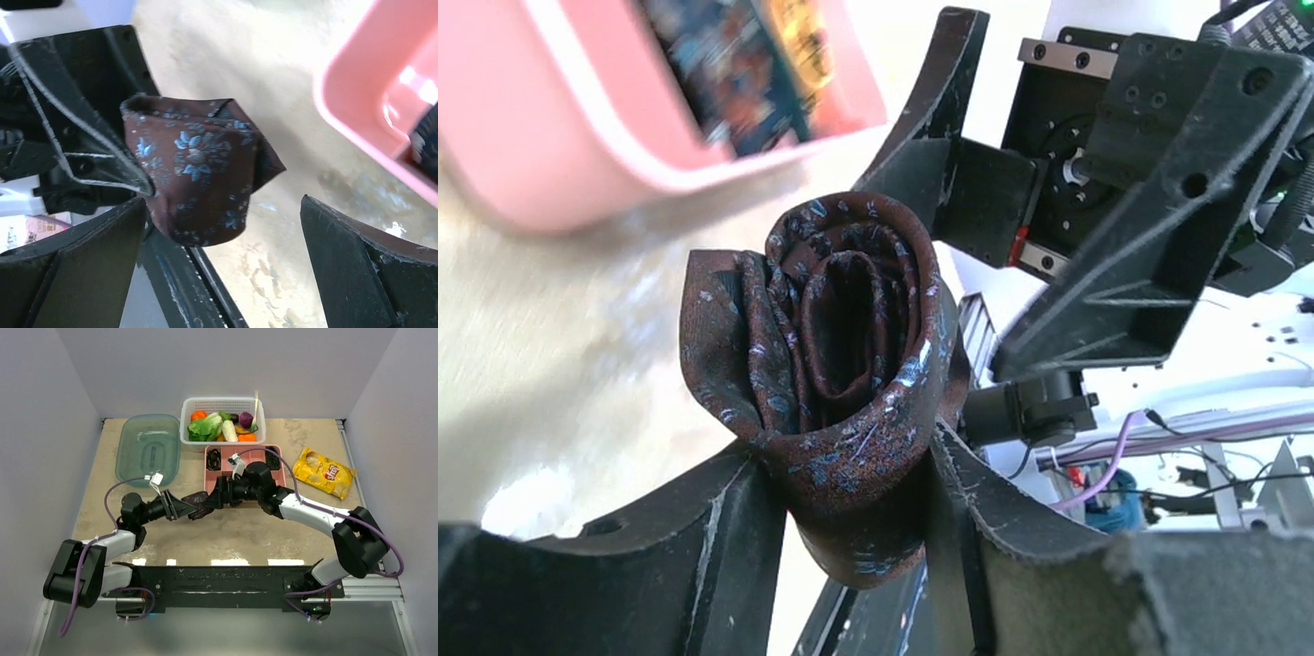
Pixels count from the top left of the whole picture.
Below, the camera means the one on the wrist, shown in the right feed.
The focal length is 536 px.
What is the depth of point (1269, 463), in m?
0.742
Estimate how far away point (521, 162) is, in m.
0.177
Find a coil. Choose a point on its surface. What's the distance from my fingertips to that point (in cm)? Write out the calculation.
Where the fingertips would meet: pixel (855, 420), depth ≈ 14.8 cm
Coil: pixel (829, 369), depth ≈ 11.6 cm
Ahead = object depth - fingertip depth = 11.6 - 14.8 = -3.2 cm
Right of the fingertips ≈ -0.4 cm
Down from the fingertips ≈ -1.6 cm
Total distance = √(ahead² + right² + down²) = √((-3.2)² + (-0.4)² + (-1.6)²) = 3.6 cm
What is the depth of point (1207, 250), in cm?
17.2
